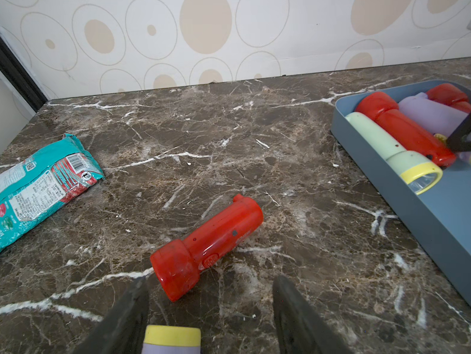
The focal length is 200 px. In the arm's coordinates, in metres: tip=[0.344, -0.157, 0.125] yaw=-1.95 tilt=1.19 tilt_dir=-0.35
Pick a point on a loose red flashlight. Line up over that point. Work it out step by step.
Loose red flashlight: at (207, 246)
Where the gripper would land: (220, 323)
Error right in the picture ≈ -0.009 m
Error up in the picture ≈ 0.052 m
Picture right, in the arm's axes = (cos(yaw), sin(yaw)) = (cos(-1.95), sin(-1.95)) = (-0.370, -0.929)
Picture up, in the arm's axes = (-sin(yaw), cos(yaw)) = (0.929, -0.370)
Move = error right × picture right + error up × picture up = -0.009 × (-0.370, -0.929) + 0.052 × (0.929, -0.370) = (0.052, -0.011) m
New position = tip + move = (0.344, -0.157) + (0.052, -0.011) = (0.396, -0.168) m
Length of the move = √(0.052² + (-0.011)²) = 0.053 m
Already lined up (within 0.02 m)? 0.053 ≥ 0.02, so no
